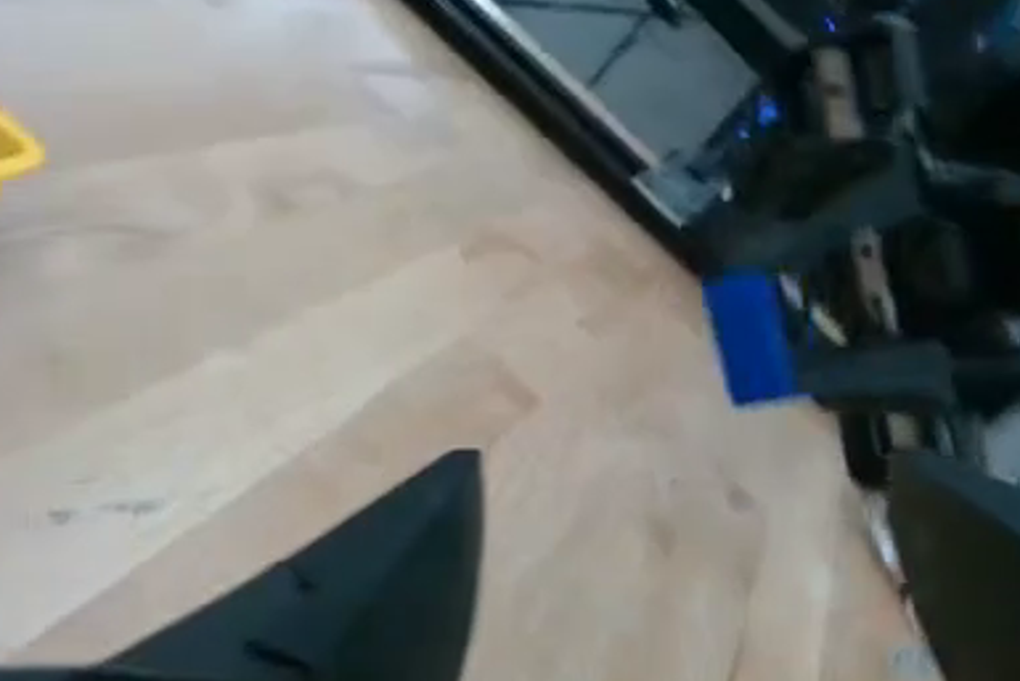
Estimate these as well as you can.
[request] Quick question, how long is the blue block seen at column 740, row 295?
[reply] about 3.6 centimetres
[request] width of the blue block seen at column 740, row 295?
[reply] about 1.9 centimetres
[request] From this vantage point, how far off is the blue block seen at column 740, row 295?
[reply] about 23.4 centimetres
